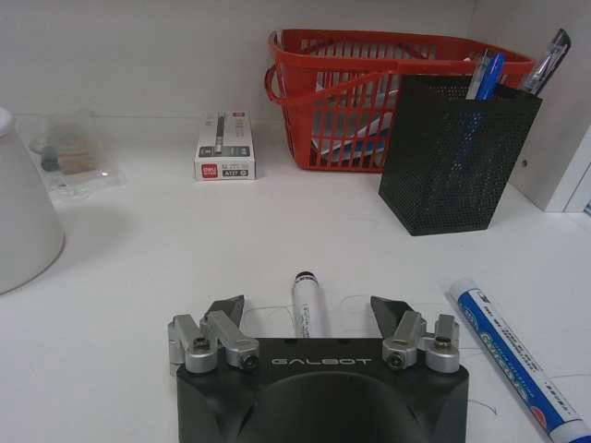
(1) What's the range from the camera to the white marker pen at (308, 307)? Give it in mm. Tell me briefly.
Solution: In camera coordinates, the white marker pen at (308, 307) has a depth of 209mm.
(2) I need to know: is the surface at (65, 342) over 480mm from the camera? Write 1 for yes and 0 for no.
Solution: 0
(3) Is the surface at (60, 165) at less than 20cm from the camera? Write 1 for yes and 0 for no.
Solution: 0
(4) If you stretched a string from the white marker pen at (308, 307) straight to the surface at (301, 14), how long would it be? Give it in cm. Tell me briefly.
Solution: The white marker pen at (308, 307) and the surface at (301, 14) sit about 37.6cm from each other.
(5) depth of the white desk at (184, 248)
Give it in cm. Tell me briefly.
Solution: The depth of the white desk at (184, 248) is 26.7cm.
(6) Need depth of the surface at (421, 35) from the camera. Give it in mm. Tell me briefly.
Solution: From the lens, the surface at (421, 35) is about 443mm away.
